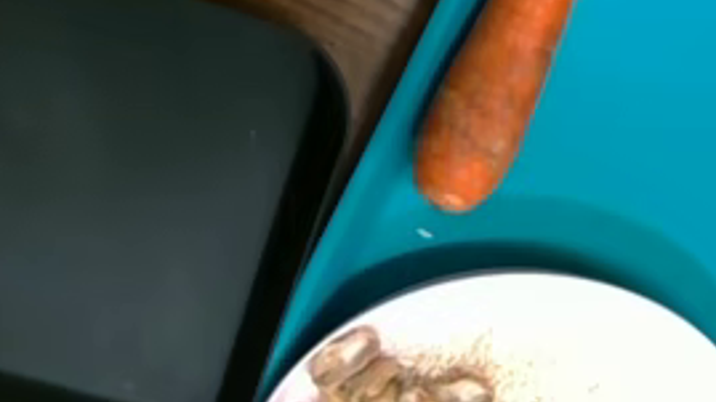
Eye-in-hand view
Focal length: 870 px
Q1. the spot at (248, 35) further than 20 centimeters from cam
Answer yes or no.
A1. Yes.

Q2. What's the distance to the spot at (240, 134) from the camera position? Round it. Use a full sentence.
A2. From where the picture was taken, the spot at (240, 134) is about 27 centimeters away.

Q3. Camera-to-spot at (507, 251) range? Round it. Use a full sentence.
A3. From where the picture was taken, the spot at (507, 251) is about 29 centimeters away.

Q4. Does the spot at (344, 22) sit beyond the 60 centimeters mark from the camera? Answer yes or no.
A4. No.

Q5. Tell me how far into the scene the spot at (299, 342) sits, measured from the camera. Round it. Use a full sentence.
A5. From where the picture was taken, the spot at (299, 342) is about 29 centimeters away.

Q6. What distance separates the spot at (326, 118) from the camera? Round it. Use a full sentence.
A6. Relative to the camera, the spot at (326, 118) sits at a depth of 27 centimeters.

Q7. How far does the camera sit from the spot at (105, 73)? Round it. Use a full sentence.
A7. Relative to the camera, the spot at (105, 73) sits at a depth of 26 centimeters.

